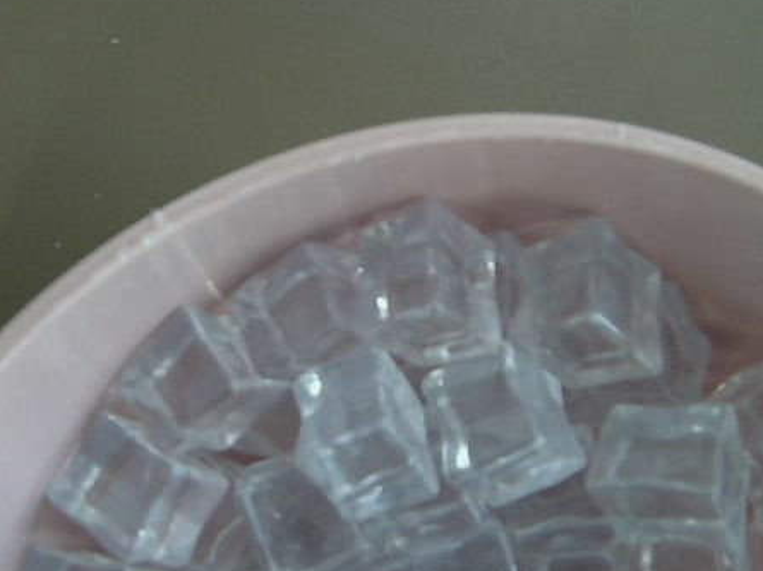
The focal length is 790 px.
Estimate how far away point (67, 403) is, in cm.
13.8
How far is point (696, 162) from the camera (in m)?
0.12
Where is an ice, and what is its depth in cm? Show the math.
Pixel: (359, 432)
Opposite edges: (338, 358), (381, 513)
Apparent span = √((381 − 338)² + (513 − 358)²) = 161 px
Actual span ≈ 3.2 cm
Distance from the camera = focal length × actual span ÷ apparent span = 790 × 3.2 ÷ 161 = 15.7 cm
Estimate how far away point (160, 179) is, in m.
0.21
